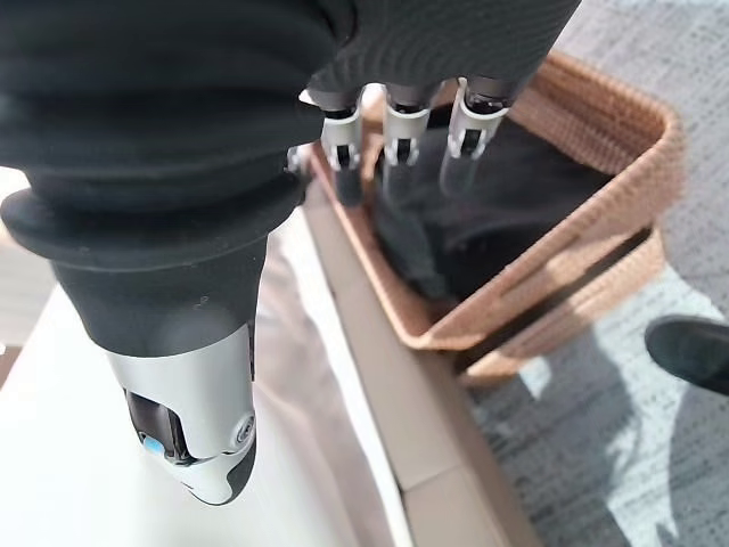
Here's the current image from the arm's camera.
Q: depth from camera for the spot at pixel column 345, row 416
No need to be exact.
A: Looks like 377 millimetres.
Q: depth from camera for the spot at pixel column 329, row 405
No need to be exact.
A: Looks like 380 millimetres.
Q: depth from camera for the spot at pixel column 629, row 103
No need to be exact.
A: Looks like 294 millimetres.
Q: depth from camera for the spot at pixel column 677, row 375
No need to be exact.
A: Looks like 430 millimetres.
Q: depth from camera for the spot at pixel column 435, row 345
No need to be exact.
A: Looks like 400 millimetres.
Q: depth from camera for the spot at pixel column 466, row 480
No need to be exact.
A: Looks like 330 millimetres.
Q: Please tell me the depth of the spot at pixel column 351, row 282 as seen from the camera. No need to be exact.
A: The depth is 459 millimetres.
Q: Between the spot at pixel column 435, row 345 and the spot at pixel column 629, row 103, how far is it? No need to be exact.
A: That's roughly 272 millimetres.
